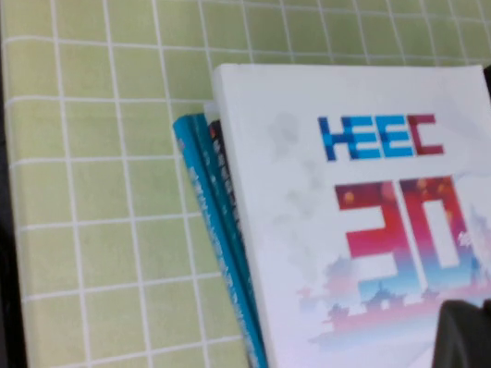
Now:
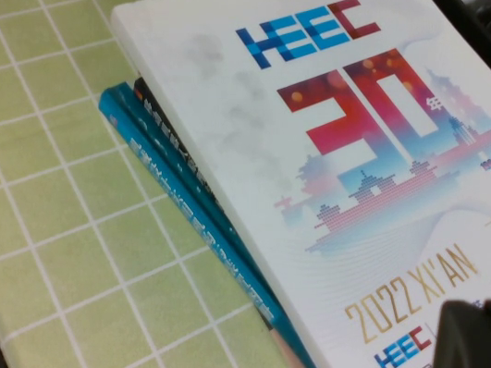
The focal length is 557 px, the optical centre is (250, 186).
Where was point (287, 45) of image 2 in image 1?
[357, 144]
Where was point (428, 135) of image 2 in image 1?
[449, 267]
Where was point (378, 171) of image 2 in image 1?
[393, 287]
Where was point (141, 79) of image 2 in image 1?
[219, 125]
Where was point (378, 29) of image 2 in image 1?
[442, 152]
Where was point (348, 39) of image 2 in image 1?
[412, 154]
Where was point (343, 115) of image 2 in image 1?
[383, 226]
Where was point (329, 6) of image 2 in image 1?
[408, 117]
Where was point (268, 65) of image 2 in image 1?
[335, 159]
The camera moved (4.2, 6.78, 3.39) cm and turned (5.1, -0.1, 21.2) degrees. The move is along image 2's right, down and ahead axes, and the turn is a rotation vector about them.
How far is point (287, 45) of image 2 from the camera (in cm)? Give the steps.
Match in image 1: (357, 144)
Lens distortion: small
Corrected for the turn = (357, 144) rotated by (-5.1, 0.1, -21.2) degrees = (344, 157)
Shift in y = 157 − 45 = 112 px
Pixels from centre = 157 − 186 = -29 px
Depth = (focal length × move down − pixels from centre × move ahead) / shift = (557 × 6.78 − (-29) × 3.39) / 112 = (3776.46 − (-98.31)) / 112 = 3874.77 / 112 = 34.6 cm
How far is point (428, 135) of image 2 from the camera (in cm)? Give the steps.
Match in image 1: (449, 267)
Lens distortion: small
Corrected for the turn = (449, 267) rotated by (-5.1, 0.1, -21.2) degrees = (477, 238)
Shift in y = 238 − 135 = 103 px
Pixels from centre = 238 − 186 = 52 px
Depth = (focal length × move down − pixels from centre × move ahead) / shift = (557 × 6.78 − 52 × 3.39) / 103 = (3776.46 − 176.28) / 103 = 3600.18 / 103 = 35.0 cm
